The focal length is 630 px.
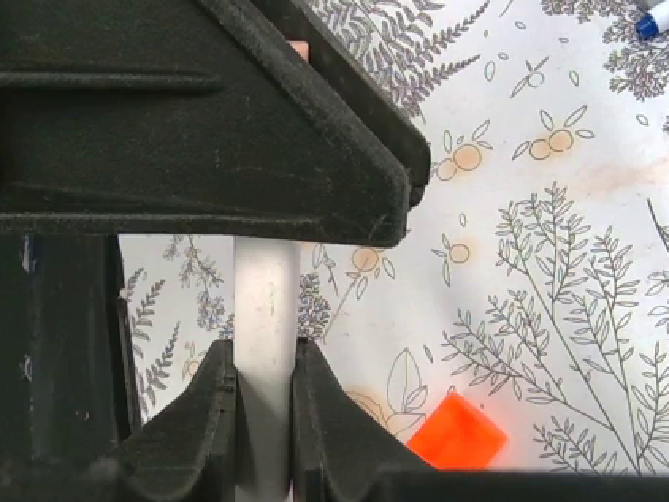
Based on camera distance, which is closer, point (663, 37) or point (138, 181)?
point (138, 181)

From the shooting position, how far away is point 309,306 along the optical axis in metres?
0.282

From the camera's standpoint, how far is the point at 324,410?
98 mm

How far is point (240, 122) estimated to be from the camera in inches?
3.79

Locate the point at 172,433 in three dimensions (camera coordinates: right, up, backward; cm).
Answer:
(-2.3, -2.6, -8.7)

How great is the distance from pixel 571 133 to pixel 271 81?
0.191m

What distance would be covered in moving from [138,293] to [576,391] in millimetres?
226

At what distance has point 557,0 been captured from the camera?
0.276m

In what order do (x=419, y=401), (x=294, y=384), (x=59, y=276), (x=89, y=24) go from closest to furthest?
(x=89, y=24)
(x=294, y=384)
(x=419, y=401)
(x=59, y=276)

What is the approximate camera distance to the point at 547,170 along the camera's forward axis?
25.3 cm

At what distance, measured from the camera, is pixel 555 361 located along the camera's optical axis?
0.227 m

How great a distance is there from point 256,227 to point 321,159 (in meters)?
0.015

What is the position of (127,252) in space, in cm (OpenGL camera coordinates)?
(-12.0, -0.1, -35.3)

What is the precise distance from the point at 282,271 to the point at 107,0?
0.053 metres

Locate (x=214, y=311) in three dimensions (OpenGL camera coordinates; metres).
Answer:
(-0.060, -0.030, -0.307)

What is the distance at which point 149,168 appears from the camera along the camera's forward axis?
0.101 meters

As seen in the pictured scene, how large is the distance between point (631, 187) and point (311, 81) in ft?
0.590

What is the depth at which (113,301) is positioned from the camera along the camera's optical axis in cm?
34.6

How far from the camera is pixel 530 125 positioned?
0.861 feet

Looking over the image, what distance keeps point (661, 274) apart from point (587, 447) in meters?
0.064

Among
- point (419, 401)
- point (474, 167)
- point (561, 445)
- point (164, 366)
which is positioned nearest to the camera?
point (561, 445)

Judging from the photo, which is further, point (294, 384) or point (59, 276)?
point (59, 276)
